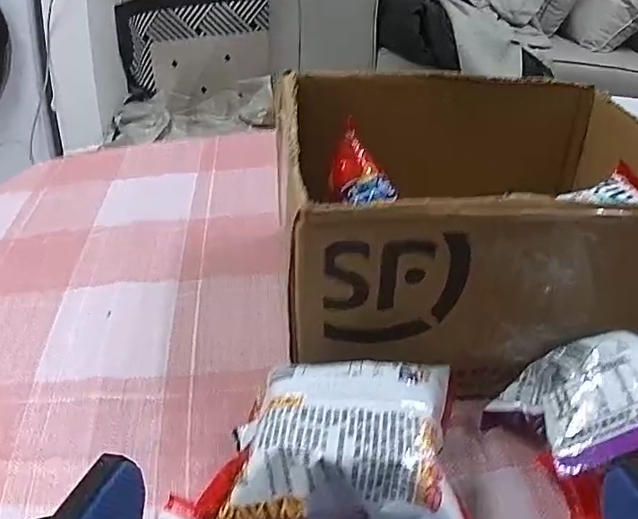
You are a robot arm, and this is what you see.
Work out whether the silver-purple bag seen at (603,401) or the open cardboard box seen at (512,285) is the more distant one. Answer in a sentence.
The open cardboard box is the more distant one.

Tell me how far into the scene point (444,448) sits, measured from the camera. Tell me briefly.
Around 28.4 centimeters.

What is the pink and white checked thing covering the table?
A tablecloth

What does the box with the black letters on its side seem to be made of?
It seems to be made of brown corrugated cardboard.

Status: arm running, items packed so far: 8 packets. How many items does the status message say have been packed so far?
The status message says 8 packets have been packed so far.

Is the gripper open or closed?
Open

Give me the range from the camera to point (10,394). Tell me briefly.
Close to 31.3 centimeters.

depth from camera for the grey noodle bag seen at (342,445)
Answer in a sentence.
The camera is 21.2 centimeters from the grey noodle bag seen at (342,445).

